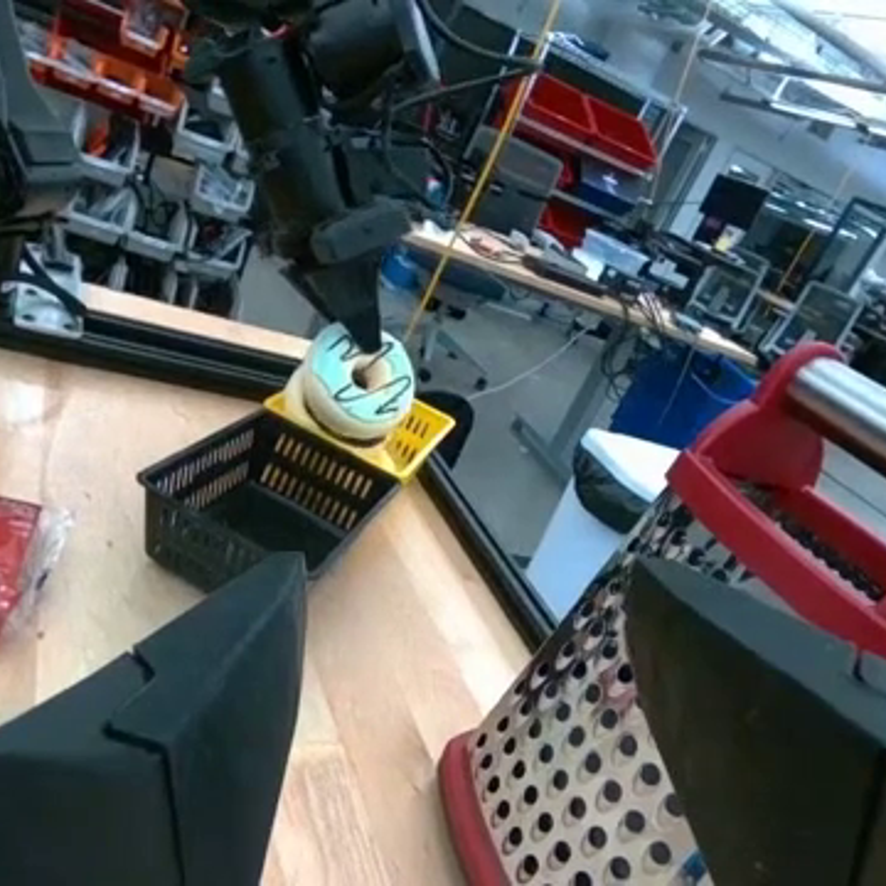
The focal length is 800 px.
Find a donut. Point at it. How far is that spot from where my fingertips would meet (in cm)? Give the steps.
Where the fingertips would meet: pixel (463, 585), depth: about 10.9 cm
Donut: pixel (350, 385), depth: about 54.1 cm
Ahead = object depth - fingertip depth = 54.1 - 10.9 = 43.2 cm
Right of the fingertips: about -3.4 cm
Down from the fingertips: about -6.2 cm
Straight-line distance = sqrt(ahead^2 + right^2 + down^2) = sqrt(43.2^2 + (-3.4)^2 + (-6.2)^2) = 43.8 cm
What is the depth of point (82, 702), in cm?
6.5
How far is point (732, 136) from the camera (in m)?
4.780
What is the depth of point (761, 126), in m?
4.736
